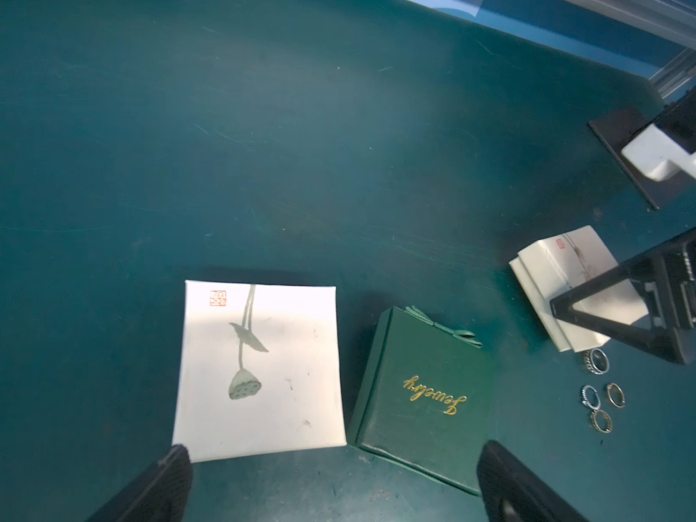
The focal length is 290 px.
From the viewpoint of this photo, point [614, 97] is forty-eight centimetres away.
The real-world distance between point [614, 97] and point [436, 107] is approximately thirty-five centimetres.
Along the camera's viewing axis, point [427, 365] is eighteen centimetres out.
The depth at point [637, 458] is twenty-five centimetres.
Relative to the camera, point [579, 266] sits at a depth of twenty-five centimetres.
